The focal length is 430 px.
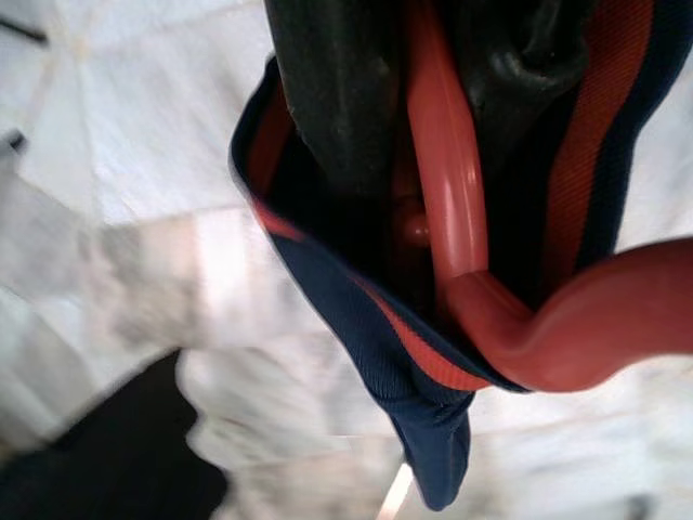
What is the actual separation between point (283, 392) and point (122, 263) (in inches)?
18.02

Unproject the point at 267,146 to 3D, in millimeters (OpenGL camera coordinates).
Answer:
(-15, 22, -79)

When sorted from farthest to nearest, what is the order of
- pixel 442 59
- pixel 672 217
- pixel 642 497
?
pixel 642 497 → pixel 672 217 → pixel 442 59

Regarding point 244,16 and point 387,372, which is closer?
point 387,372

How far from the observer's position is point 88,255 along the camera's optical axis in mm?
969

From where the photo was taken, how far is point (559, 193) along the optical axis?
0.243 feet

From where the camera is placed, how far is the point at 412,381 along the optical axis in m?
0.10

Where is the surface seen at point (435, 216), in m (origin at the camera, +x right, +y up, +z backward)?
(0.013, 0.008, -0.064)

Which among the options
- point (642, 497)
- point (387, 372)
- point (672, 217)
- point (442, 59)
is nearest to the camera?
point (442, 59)

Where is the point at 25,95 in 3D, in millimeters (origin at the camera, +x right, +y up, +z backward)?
(-657, 349, -867)

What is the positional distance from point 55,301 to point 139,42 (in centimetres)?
66.0

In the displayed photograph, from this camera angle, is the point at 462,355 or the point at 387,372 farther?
the point at 387,372

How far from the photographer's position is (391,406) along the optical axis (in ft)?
0.34

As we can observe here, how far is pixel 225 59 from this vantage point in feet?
2.44

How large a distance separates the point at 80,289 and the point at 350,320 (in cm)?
112.2

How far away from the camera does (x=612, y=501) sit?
0.86m

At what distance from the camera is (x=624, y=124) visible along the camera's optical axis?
0.07m

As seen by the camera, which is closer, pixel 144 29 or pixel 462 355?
pixel 462 355

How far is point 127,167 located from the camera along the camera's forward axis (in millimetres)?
862

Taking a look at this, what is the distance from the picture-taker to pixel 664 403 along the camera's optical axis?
774mm

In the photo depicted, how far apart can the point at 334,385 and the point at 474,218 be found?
0.89 metres

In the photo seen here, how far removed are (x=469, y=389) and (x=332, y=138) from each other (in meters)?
0.05

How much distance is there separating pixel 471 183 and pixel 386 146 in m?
0.01
